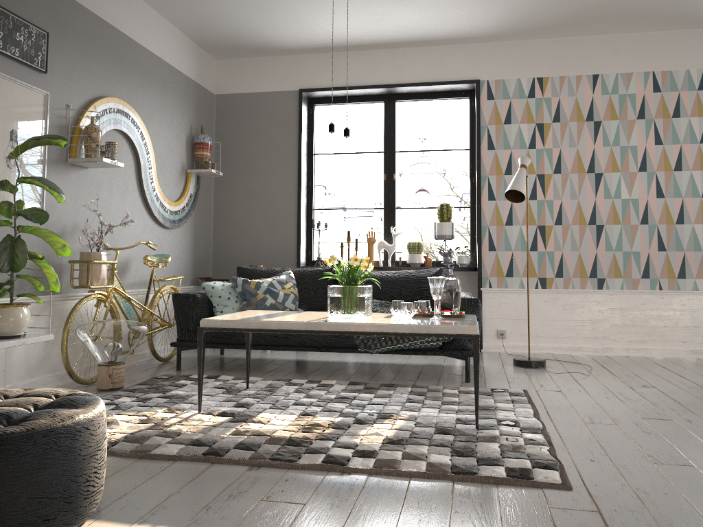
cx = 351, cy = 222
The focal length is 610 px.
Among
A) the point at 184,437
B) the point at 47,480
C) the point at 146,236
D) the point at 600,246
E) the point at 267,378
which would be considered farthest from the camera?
the point at 600,246

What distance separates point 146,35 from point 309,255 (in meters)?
2.63

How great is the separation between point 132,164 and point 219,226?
161 centimetres

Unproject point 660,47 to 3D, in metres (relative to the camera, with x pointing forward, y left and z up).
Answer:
(5.66, -2.87, 1.63)

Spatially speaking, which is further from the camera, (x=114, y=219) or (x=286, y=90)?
(x=286, y=90)

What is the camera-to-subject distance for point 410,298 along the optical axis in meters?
4.78

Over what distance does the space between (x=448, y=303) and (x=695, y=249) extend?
128 inches

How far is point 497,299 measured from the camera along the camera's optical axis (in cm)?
577

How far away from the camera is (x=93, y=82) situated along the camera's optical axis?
440 cm

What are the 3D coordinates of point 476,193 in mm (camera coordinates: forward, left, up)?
(6078, -1247, 282)

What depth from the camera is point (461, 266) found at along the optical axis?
585cm

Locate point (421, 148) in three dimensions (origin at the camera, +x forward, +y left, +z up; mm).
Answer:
(37201, -4310, 4501)

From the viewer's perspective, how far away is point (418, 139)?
122 ft

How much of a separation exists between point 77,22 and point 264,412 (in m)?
2.98

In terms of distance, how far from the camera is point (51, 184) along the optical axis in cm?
350

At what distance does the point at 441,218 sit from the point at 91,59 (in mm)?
3348

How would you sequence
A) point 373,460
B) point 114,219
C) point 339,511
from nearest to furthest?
point 339,511 → point 373,460 → point 114,219

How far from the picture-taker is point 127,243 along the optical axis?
4.82 metres

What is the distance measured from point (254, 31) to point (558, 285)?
146 inches

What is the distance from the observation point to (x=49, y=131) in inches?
155

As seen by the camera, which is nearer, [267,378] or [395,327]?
[395,327]

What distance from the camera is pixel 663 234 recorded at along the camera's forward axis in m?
5.53
